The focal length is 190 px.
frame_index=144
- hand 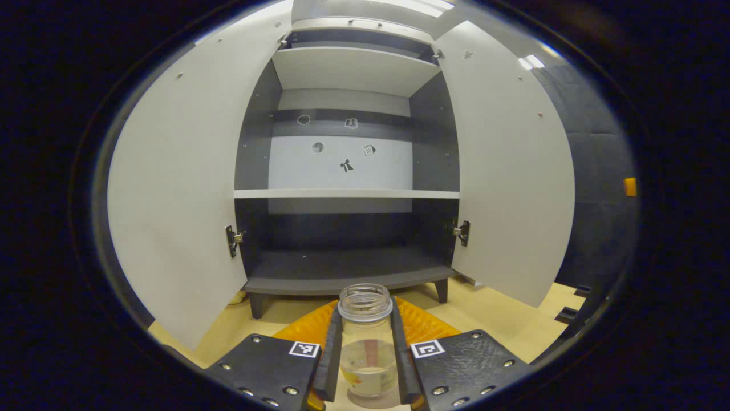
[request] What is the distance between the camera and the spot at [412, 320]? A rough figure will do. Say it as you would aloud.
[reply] Ten centimetres
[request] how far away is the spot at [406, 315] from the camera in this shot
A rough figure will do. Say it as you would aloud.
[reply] Eleven centimetres
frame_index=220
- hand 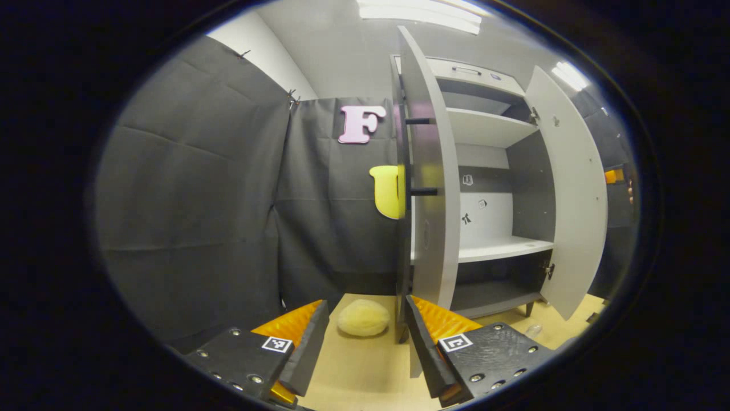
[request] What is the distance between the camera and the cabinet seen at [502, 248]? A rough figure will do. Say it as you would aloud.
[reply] Forty-two centimetres
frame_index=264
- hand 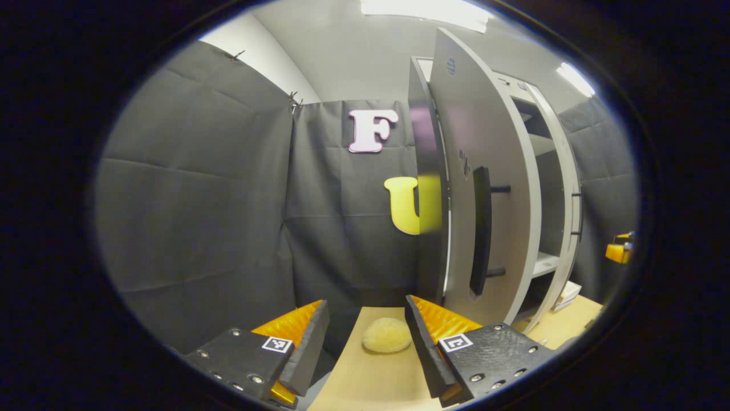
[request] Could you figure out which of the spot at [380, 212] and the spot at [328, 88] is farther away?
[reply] The spot at [328, 88]
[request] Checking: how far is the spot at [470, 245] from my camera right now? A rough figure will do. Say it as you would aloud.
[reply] Twenty-six centimetres
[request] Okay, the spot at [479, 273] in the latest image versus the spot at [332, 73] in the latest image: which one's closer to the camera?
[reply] The spot at [479, 273] in the latest image
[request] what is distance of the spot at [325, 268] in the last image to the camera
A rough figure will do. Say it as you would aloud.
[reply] Eighty-five centimetres
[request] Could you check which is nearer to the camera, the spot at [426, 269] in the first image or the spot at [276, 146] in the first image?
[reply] The spot at [426, 269] in the first image
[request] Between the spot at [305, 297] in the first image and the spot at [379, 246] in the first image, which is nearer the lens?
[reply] The spot at [305, 297] in the first image
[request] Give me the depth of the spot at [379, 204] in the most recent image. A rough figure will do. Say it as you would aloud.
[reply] Eighty-seven centimetres
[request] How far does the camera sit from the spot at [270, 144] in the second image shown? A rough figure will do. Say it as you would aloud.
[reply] Eighty-six centimetres
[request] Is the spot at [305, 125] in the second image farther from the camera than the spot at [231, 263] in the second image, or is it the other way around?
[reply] The spot at [305, 125] in the second image
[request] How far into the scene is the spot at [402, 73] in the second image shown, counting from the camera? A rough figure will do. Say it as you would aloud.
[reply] Thirty-nine centimetres
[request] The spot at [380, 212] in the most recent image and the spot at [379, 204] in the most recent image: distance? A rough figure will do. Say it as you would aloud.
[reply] Four centimetres
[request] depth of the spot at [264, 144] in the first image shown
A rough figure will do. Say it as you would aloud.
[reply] Forty-seven centimetres
